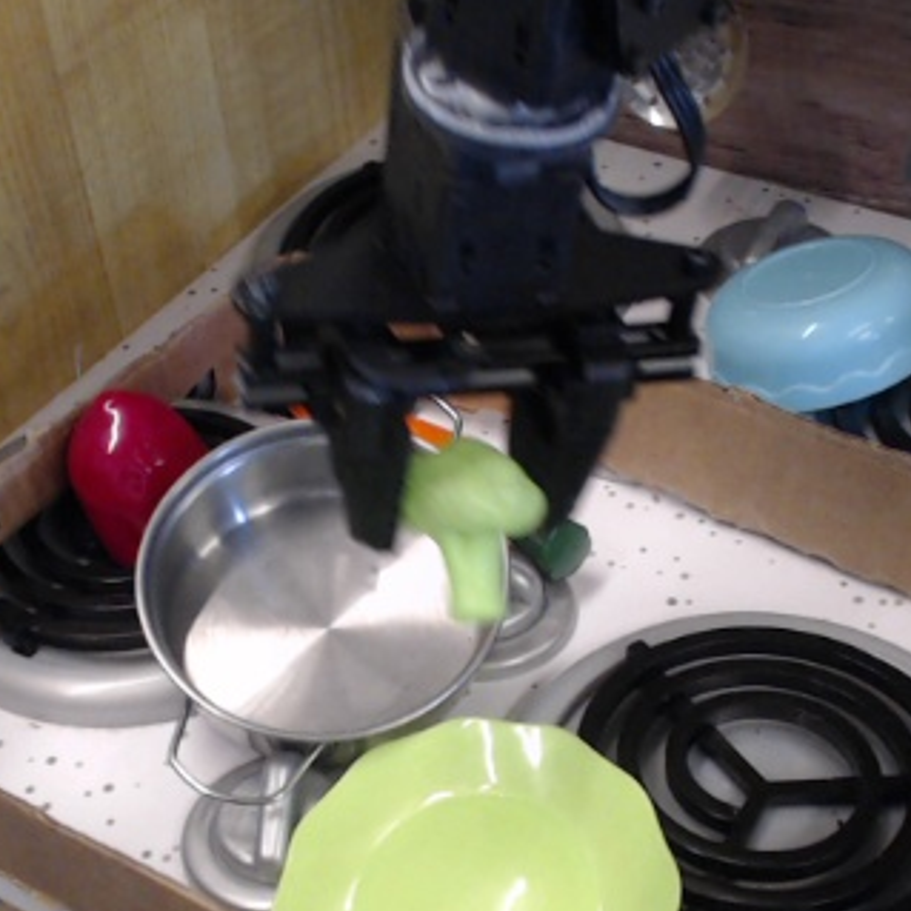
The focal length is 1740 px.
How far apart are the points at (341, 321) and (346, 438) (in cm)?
2.7
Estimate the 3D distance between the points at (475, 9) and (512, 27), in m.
0.008
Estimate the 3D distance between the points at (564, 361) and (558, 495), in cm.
3.6
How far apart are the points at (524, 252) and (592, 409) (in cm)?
4.5
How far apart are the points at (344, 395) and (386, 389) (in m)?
0.009
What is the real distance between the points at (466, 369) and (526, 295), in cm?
2.6
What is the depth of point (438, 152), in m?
0.326
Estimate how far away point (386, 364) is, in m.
0.362
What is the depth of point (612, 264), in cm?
36.4
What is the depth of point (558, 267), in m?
0.345
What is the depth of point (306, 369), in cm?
35.8
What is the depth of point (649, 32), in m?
0.308
